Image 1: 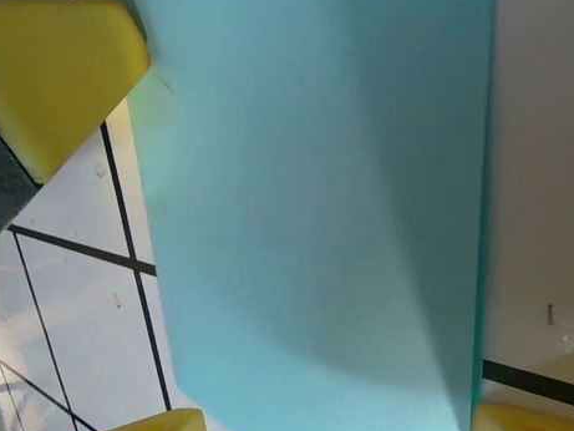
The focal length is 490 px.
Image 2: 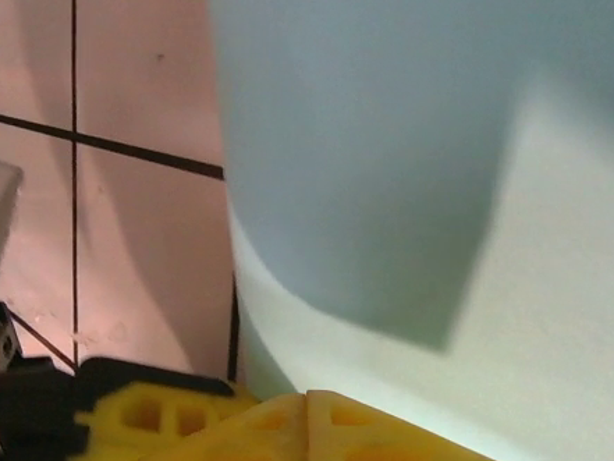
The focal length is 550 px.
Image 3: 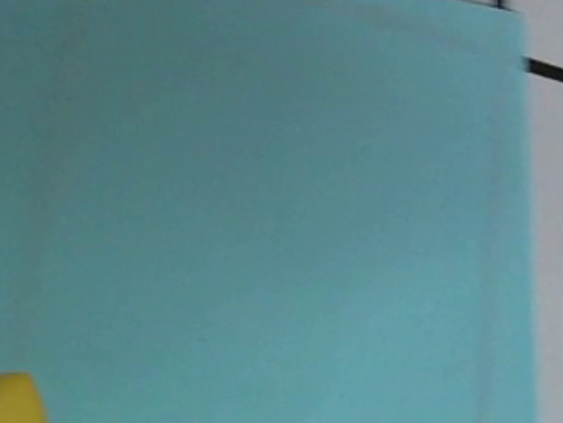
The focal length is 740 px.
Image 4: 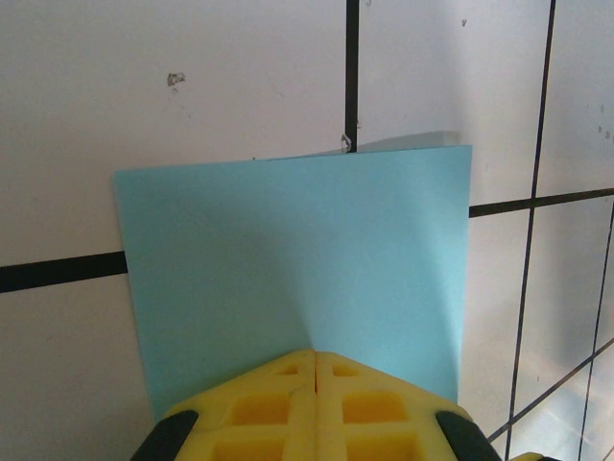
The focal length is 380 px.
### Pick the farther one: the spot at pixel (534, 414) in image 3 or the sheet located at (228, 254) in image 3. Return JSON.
{"estimate": "spot at pixel (534, 414) in image 3"}

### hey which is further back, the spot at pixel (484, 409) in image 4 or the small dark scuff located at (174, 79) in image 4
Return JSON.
{"estimate": "spot at pixel (484, 409) in image 4"}

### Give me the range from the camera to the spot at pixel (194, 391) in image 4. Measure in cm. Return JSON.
{"estimate_cm": 7.7}

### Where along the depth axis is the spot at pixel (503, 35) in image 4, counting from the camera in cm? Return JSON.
{"estimate_cm": 12.3}

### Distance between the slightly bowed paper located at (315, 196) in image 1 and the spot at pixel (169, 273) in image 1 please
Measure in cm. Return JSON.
{"estimate_cm": 6.5}

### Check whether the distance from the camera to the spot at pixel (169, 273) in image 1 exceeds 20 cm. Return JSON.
{"estimate": false}

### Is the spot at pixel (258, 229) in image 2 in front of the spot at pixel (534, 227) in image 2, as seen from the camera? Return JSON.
{"estimate": false}

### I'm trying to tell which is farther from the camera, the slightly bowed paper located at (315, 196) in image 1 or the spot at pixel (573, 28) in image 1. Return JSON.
{"estimate": "slightly bowed paper located at (315, 196) in image 1"}

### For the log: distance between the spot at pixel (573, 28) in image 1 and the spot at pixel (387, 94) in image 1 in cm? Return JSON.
{"estimate_cm": 2.9}

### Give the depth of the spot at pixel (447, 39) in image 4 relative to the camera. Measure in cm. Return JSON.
{"estimate_cm": 10.7}

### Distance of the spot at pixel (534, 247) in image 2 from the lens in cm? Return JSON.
{"estimate_cm": 10.1}

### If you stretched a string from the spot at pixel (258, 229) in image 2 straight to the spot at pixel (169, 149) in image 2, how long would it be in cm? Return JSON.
{"estimate_cm": 4.5}

